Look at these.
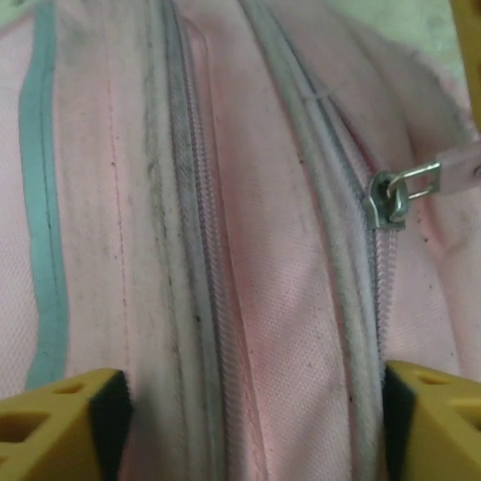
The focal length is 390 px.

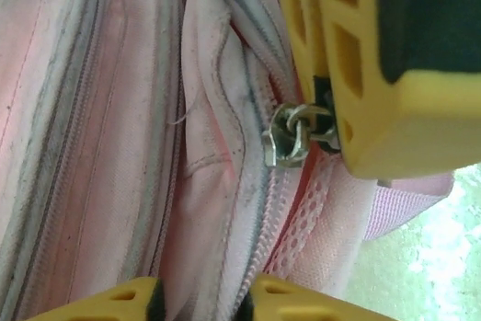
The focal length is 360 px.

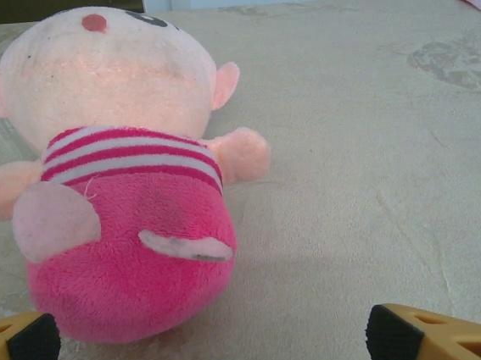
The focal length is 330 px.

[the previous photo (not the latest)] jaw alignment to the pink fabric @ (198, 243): 0.0 inches to the right / 0.2 inches up
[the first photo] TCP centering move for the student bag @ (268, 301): 0.2 inches to the right / 0.8 inches up
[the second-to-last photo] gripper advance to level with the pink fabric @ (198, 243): 0.5 inches
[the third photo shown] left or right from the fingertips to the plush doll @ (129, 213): left
